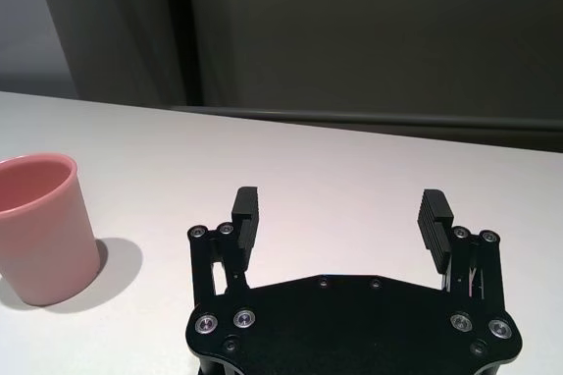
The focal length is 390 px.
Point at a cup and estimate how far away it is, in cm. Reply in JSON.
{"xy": [40, 226], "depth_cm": 22.9}
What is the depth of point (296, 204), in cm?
35.3
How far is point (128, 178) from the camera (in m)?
0.390
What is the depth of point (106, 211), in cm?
34.5
